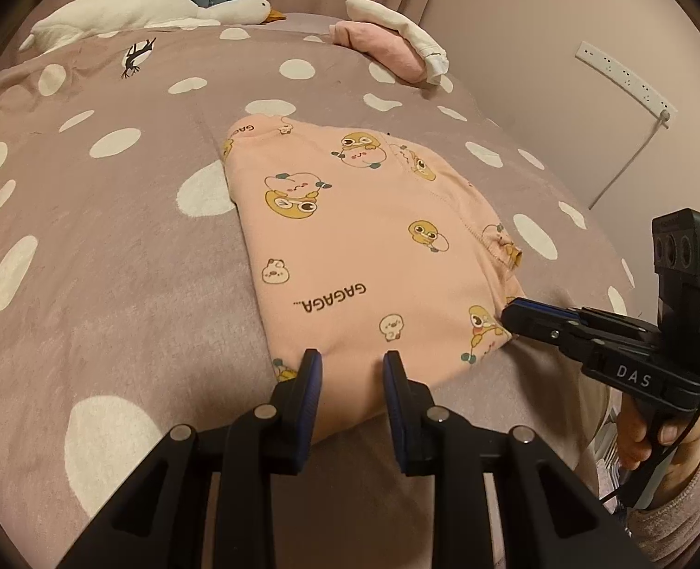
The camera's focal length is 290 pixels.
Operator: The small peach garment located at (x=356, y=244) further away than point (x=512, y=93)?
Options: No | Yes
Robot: No
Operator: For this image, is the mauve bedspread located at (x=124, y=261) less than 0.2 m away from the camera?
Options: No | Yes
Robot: Yes
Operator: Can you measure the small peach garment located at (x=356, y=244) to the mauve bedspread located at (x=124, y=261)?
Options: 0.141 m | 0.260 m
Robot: 0.141 m
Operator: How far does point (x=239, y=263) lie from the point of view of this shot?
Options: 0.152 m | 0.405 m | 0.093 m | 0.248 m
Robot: 0.152 m
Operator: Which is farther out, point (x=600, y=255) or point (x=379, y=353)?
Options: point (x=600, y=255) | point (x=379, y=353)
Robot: point (x=600, y=255)
